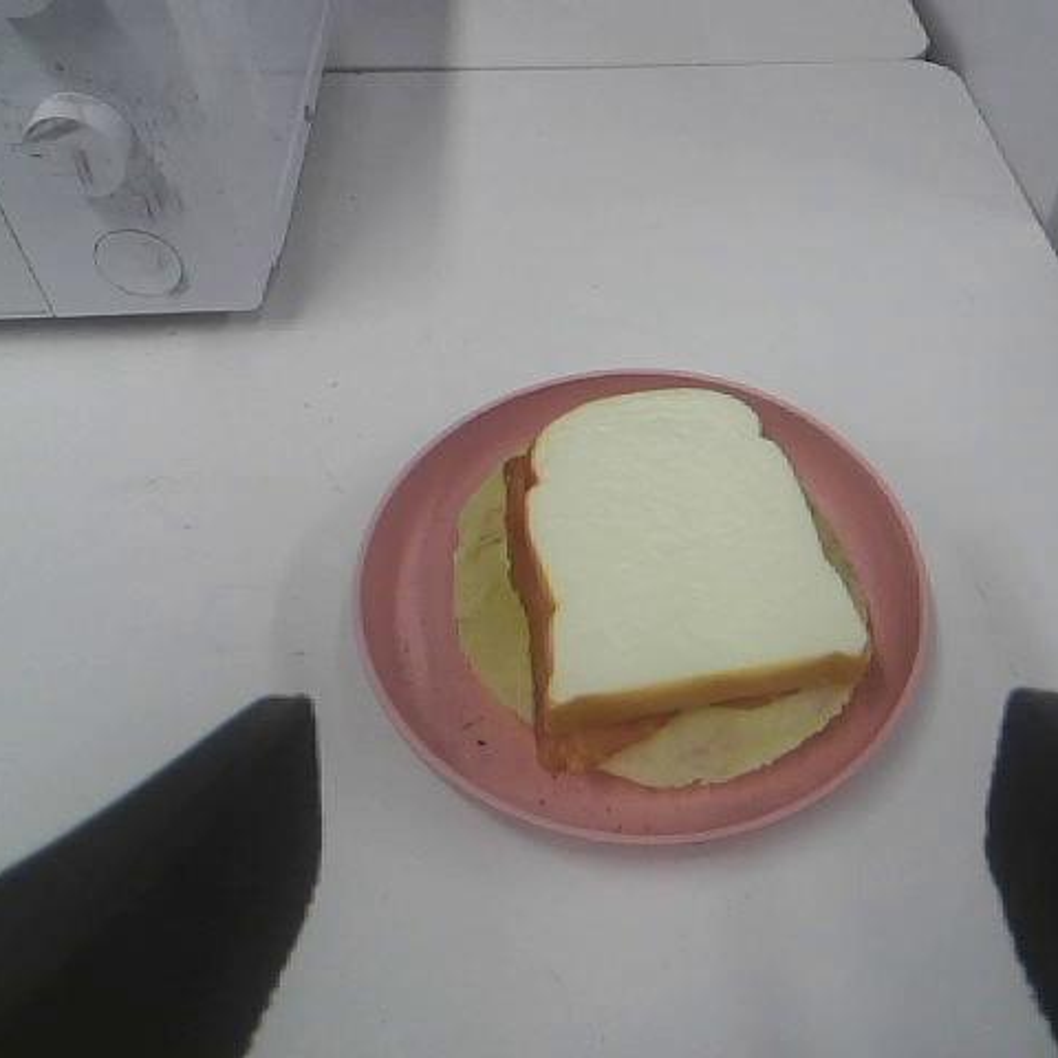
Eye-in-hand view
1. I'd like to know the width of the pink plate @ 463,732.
203 mm
